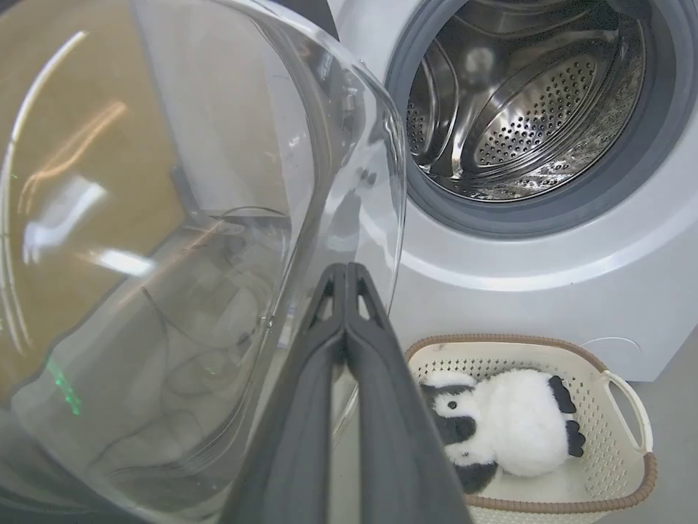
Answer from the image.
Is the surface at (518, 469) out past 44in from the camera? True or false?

false

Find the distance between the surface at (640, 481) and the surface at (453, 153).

roughly 64.4cm

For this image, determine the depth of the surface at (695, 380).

roughly 62.1cm

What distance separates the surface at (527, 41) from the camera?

roughly 63.9cm

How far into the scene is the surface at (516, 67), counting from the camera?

roughly 67.0cm

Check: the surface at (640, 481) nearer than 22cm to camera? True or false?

false

